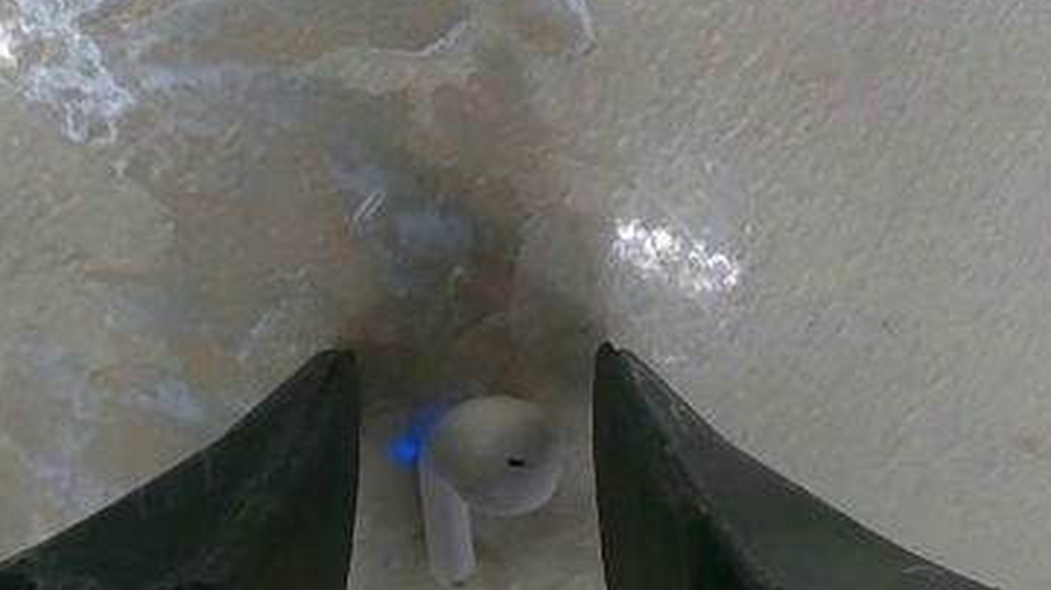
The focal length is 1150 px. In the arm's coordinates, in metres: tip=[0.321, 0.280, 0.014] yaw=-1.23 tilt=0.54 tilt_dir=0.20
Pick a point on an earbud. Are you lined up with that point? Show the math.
Earbud: pixel (494, 457)
Where the gripper would land: (469, 362)
Error right in the image ~ 0.003 m
Error up in the image ~ -0.013 m
Image right, in the arm's axes = (cos(yaw), sin(yaw)) = (cos(-1.23), sin(-1.23)) = (0.334, -0.942)
Image up, in the arm's axes = (-sin(yaw), cos(yaw)) = (0.942, 0.334)
Move = error right * image right + error up * image up = 0.003 * (0.334, -0.942) + (-0.013) * (0.942, 0.334) = (-0.011, -0.007) m
New position = tip + move = (0.321, 0.280) + (-0.011, -0.007) = (0.310, 0.273) m
Distance to move = sqrt((-0.011)**2 + (-0.007)**2) = 0.013 m
Lined up (within 0.02 m)? 0.013 < 0.02, so yes
